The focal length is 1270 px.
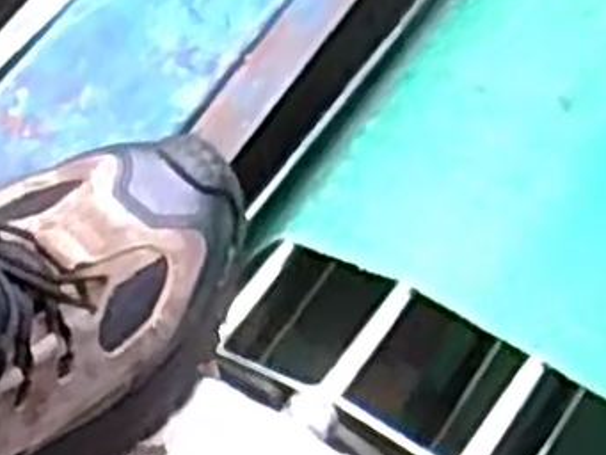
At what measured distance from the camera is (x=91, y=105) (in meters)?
0.66

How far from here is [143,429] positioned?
0.56 metres

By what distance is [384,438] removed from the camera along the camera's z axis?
0.60m

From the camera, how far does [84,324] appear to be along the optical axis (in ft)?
1.59

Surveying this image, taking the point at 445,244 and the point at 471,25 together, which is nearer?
the point at 445,244

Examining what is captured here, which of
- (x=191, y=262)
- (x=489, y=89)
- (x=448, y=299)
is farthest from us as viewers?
(x=489, y=89)

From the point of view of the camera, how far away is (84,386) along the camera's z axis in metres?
0.49

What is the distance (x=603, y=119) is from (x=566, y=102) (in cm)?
2.1

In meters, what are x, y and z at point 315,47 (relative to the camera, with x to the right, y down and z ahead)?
(0.005, -0.095, 0.688)

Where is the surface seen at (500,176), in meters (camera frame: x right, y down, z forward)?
(0.099, -0.025, 0.674)

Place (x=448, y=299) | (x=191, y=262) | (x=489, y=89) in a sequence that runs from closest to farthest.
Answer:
(x=191, y=262), (x=448, y=299), (x=489, y=89)

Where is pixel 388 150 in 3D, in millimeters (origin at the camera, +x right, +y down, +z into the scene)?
(45, -41, 703)

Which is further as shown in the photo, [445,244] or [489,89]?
[489,89]

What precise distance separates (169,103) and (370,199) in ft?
0.38

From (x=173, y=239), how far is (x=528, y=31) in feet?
0.97

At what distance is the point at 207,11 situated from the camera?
70.1 centimetres

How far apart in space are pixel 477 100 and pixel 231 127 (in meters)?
0.15

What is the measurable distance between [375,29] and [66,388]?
0.37 meters

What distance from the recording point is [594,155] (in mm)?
683

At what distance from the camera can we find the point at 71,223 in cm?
51.6

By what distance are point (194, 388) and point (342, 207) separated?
15.5 centimetres

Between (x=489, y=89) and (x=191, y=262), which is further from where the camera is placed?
(x=489, y=89)

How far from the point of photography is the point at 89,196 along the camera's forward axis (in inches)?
20.73
